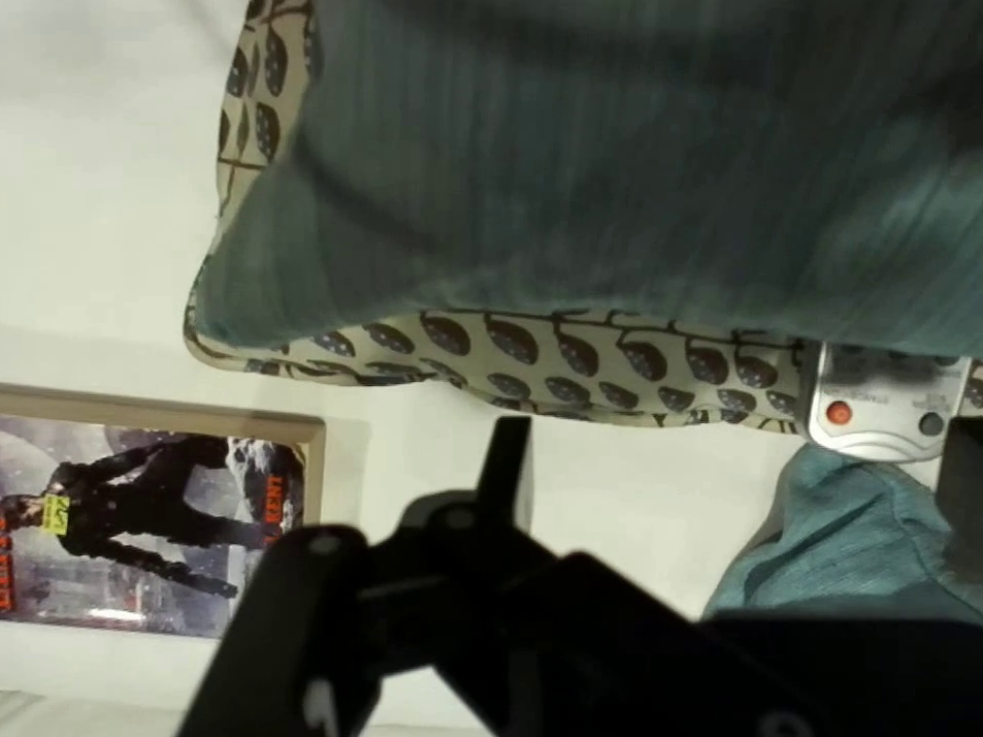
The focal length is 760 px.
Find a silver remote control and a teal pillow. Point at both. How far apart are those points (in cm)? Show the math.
Silver remote control: pixel (884, 411), depth ≈ 22.4 cm
Teal pillow: pixel (697, 189), depth ≈ 11.8 cm
Offset across the image ≈ 8.1 cm
Depth offset = 22.4 - 11.8 = 10.6 cm
Total distance = √(offset across the image² + depth offset²) = √(8.1² + 10.6²) = 13.3 cm
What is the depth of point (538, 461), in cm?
38.1
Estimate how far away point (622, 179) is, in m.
0.12
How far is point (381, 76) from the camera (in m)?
0.11
